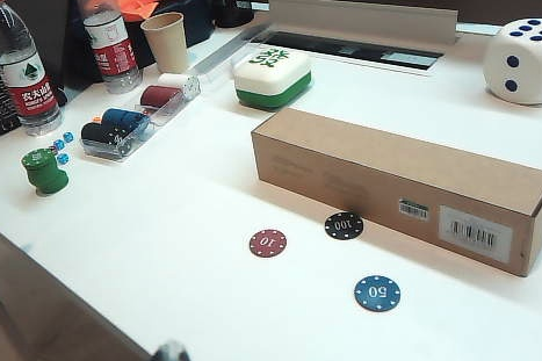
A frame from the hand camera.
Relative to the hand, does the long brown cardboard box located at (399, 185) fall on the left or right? right
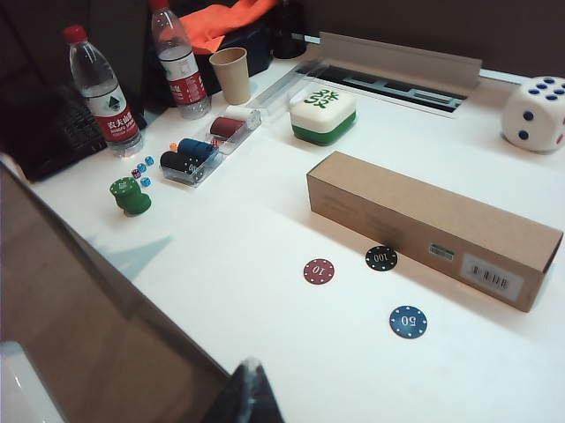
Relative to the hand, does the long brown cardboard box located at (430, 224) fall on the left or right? right
